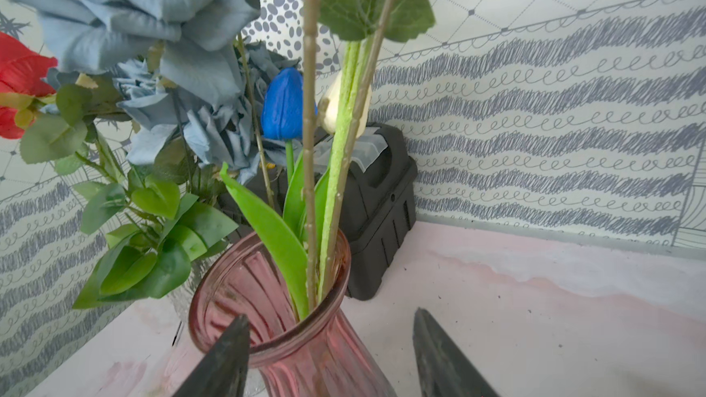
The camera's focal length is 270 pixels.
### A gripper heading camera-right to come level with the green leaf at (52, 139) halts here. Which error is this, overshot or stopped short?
overshot

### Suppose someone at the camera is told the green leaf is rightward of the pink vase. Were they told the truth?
no

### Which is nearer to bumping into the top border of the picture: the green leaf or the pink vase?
the green leaf

